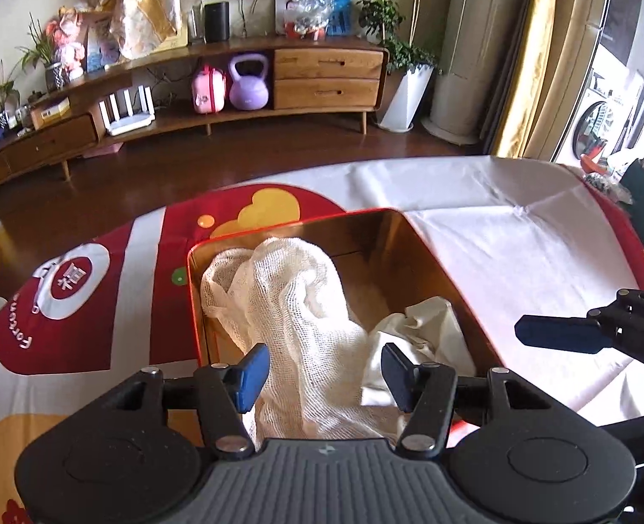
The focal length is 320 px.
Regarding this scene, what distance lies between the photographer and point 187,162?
1.28 m

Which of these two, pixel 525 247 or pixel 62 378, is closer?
pixel 62 378

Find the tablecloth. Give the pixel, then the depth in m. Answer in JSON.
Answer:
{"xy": [499, 246], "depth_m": 0.337}

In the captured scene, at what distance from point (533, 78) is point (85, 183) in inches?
86.87

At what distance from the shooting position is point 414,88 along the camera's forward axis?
54.53 inches

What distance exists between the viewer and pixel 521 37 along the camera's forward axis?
0.98 metres

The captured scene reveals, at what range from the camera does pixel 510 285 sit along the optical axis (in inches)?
11.74

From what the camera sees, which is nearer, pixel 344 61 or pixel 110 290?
pixel 110 290

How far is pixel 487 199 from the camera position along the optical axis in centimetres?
40.0

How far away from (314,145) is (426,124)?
72.5 centimetres

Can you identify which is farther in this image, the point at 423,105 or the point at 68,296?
the point at 423,105

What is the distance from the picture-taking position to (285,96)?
1272mm

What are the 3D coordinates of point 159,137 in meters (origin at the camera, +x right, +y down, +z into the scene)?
(-0.846, -0.658, 1.416)

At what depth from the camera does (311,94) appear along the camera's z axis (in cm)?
129.1

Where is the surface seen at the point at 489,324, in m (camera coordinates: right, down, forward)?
(0.157, 0.058, 0.265)

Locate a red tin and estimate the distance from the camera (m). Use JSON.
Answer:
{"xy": [287, 227], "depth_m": 0.247}

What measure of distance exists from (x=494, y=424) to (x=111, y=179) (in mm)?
1574

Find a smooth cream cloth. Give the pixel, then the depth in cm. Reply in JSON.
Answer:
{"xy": [427, 327], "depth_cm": 20.7}

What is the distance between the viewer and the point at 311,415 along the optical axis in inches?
6.97

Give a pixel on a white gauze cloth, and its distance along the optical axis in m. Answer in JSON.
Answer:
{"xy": [295, 297], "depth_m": 0.204}

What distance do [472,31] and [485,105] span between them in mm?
420
